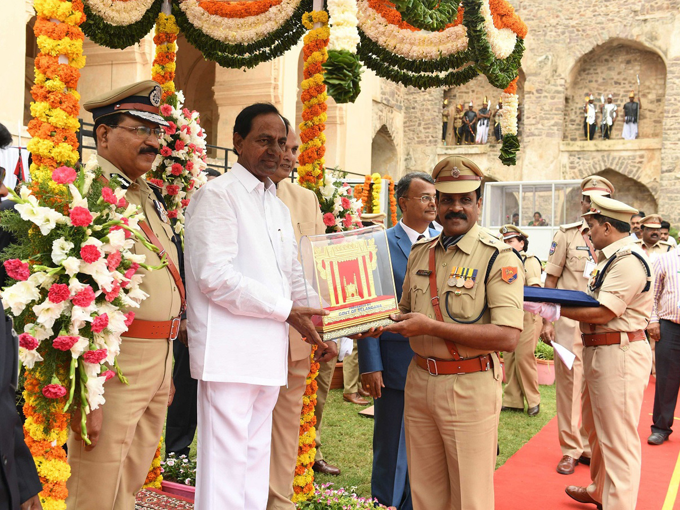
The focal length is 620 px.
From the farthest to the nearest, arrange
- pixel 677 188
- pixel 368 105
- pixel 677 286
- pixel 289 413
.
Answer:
pixel 677 188 → pixel 368 105 → pixel 677 286 → pixel 289 413

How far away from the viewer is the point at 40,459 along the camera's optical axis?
2.44 m

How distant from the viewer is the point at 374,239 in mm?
2949

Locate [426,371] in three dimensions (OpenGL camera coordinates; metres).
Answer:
(0.41, -0.55, -2.91)

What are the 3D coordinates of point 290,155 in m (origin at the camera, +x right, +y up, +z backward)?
(-0.31, 0.63, -3.91)

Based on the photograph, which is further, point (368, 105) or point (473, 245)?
point (368, 105)

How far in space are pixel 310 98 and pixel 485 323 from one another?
2358mm

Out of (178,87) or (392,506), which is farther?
(178,87)

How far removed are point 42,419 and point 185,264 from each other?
2.86ft

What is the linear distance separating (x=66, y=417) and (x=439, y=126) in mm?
24241

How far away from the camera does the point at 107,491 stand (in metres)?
2.55

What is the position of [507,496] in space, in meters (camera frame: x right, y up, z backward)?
(1.26, -1.82, -4.65)

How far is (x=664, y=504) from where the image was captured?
455 cm

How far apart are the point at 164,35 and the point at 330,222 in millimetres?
1810

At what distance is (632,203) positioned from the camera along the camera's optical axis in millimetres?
24094

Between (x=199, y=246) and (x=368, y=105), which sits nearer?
(x=199, y=246)

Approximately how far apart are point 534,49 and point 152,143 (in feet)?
79.0

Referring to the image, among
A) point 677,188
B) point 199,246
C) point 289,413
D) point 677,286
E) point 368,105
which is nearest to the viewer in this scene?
point 199,246

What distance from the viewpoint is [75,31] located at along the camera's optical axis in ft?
9.28

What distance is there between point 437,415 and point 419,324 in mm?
449

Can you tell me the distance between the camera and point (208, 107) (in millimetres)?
19281

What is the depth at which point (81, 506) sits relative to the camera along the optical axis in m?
2.53

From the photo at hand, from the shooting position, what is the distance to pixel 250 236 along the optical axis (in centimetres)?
281
